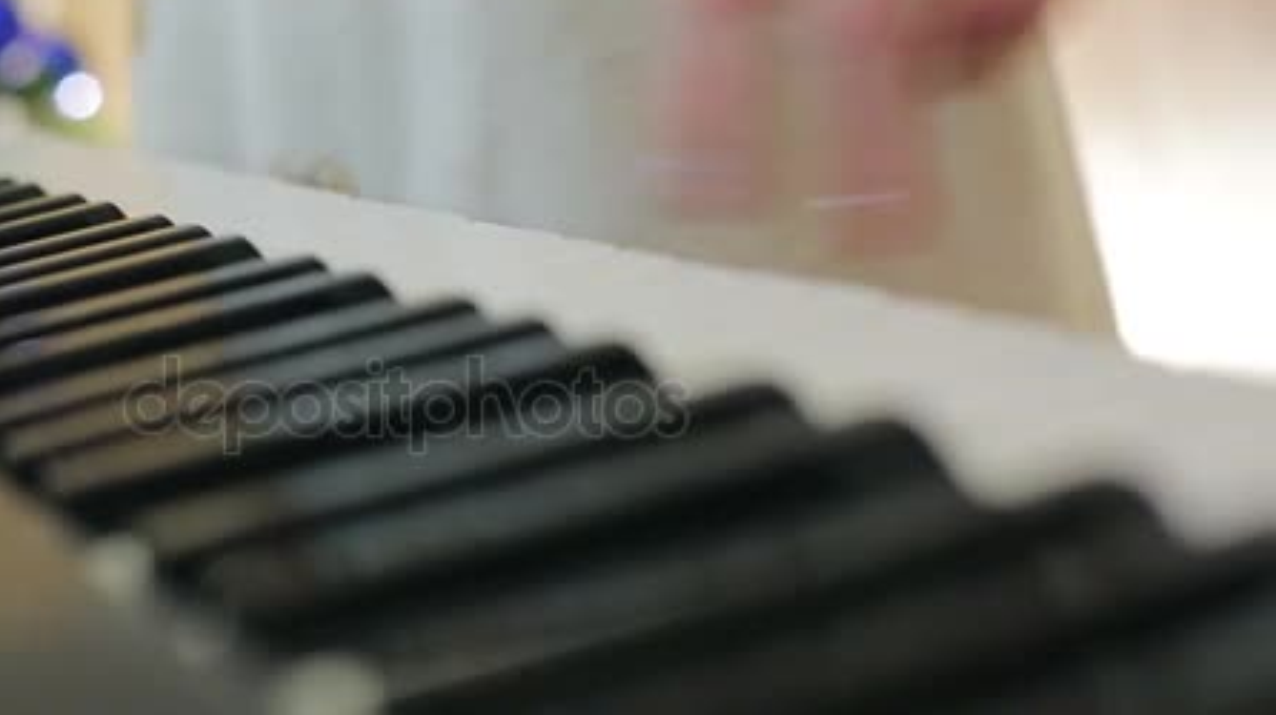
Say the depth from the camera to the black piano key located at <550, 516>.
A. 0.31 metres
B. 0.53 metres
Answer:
A.
